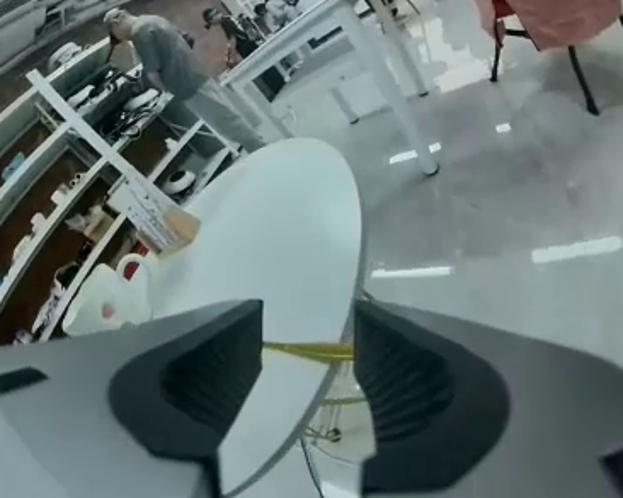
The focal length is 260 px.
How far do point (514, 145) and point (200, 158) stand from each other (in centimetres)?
322.9

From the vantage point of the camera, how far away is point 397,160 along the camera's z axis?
115.3 cm

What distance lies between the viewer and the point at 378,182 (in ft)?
3.800

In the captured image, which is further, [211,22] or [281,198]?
[211,22]

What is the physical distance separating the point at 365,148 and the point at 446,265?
0.864 metres

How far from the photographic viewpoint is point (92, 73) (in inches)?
69.65

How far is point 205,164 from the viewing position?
300.3cm

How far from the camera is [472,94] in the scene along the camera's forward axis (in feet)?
3.398

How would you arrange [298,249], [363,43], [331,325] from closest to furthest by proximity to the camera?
[331,325] → [298,249] → [363,43]

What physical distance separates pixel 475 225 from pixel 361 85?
1.717 metres

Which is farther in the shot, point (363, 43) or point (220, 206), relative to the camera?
point (363, 43)

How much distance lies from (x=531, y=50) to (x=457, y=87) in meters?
0.517

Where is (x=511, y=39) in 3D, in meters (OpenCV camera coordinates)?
(1.293, -1.193, 0.999)

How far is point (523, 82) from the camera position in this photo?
0.848m

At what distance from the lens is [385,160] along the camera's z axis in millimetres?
1206

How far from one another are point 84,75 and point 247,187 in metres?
3.017

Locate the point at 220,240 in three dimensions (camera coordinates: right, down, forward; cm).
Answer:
(-11.8, -0.8, 32.7)

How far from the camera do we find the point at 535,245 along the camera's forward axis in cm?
62.0

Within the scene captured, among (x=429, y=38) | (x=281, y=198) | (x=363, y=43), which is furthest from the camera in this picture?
(x=429, y=38)

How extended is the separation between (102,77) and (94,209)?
4.182ft

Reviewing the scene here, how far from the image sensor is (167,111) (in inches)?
96.53

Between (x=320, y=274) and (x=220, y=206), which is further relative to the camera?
(x=220, y=206)

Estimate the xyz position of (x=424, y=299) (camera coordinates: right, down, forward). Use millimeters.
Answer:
(344, 168, 780)
